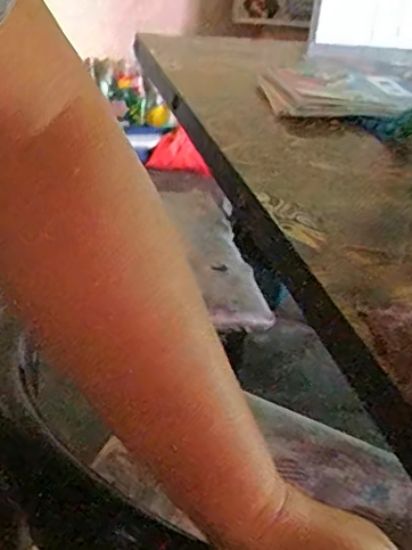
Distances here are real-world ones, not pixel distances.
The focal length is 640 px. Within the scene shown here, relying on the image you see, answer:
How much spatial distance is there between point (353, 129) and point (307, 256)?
0.47 metres

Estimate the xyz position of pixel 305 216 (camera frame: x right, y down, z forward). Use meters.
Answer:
(0.109, -0.063, 0.705)

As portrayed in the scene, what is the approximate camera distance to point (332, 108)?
3.573ft

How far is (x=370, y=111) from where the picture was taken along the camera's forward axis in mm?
1019

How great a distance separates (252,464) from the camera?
0.28 metres

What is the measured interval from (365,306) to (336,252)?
3.84 inches

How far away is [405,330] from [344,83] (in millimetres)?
772

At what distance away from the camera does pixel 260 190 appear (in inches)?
29.50

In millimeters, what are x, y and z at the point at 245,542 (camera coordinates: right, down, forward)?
(18, 121, 284)

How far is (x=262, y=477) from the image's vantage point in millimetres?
277

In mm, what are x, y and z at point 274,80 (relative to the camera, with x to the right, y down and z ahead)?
(123, -347, 1164)

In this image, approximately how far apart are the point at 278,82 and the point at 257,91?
0.04 m

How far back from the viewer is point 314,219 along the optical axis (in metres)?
0.70

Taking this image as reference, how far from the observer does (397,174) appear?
856 mm

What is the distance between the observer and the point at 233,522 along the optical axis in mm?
284

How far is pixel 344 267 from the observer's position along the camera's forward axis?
63.8cm

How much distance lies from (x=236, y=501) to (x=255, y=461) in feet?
0.07
